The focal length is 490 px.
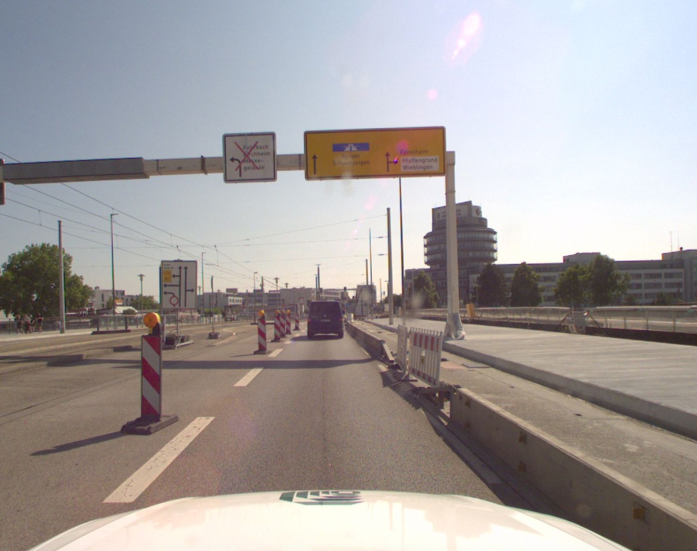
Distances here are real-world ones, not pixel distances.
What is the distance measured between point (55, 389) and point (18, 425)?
10.1 ft

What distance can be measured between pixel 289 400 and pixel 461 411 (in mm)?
3114

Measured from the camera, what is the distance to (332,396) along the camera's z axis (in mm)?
8385

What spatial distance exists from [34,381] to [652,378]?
462 inches

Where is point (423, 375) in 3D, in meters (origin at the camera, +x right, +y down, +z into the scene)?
(1.37, 1.86, 9.25)

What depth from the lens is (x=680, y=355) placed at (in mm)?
11898

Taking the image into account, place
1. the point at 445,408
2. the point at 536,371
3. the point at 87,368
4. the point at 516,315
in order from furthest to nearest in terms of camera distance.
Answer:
the point at 516,315 → the point at 87,368 → the point at 536,371 → the point at 445,408

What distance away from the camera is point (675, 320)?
621 inches

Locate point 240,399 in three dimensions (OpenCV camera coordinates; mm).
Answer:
(-1813, 2043, 8036)

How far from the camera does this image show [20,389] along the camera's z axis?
28.6 feet

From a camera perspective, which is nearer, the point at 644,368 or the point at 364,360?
the point at 644,368

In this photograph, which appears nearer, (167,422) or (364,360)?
(167,422)

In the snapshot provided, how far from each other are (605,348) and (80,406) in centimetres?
1305

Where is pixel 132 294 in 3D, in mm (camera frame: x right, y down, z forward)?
(-8645, 768, 19089)

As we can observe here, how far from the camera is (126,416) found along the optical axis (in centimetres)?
611

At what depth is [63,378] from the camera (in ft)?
32.5

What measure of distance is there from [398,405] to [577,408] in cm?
277

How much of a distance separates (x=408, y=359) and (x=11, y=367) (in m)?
9.32

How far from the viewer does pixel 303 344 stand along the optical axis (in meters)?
20.5

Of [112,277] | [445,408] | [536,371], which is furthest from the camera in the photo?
[112,277]

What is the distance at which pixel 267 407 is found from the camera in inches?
289

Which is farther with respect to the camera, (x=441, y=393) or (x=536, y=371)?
(x=536, y=371)

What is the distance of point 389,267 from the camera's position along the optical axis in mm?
41748
